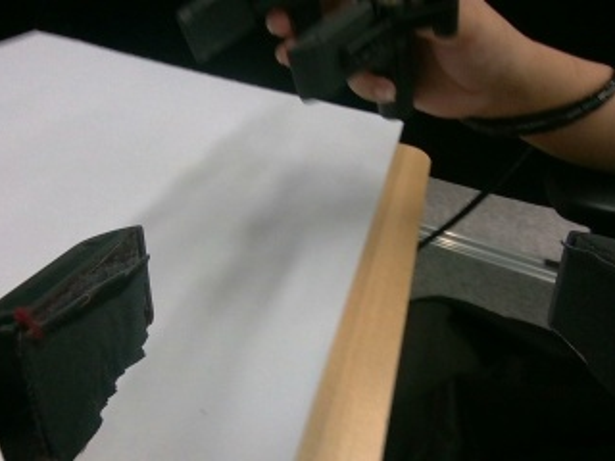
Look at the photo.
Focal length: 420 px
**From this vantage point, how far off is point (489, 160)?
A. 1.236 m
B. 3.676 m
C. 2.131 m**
A. 1.236 m

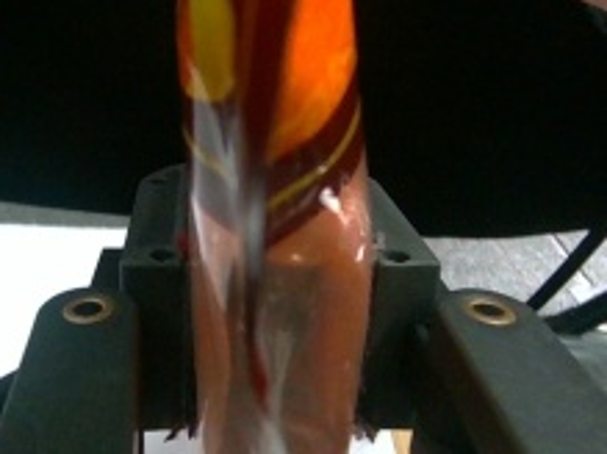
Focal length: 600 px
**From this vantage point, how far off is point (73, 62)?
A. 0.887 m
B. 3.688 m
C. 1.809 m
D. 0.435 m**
A. 0.887 m

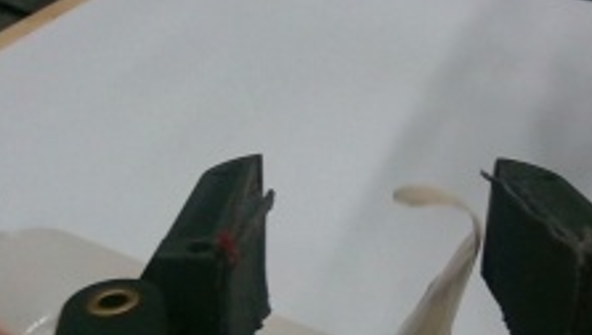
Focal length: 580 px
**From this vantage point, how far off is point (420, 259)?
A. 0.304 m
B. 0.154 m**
A. 0.304 m

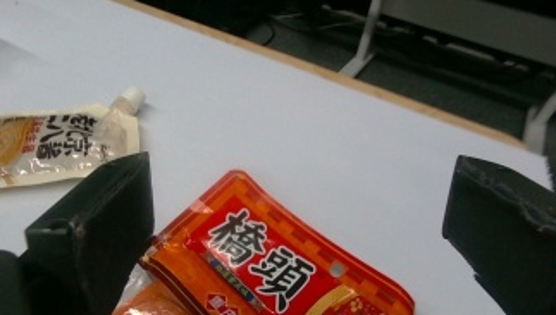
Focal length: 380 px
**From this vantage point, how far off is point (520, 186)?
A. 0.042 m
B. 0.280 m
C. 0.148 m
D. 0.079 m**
D. 0.079 m

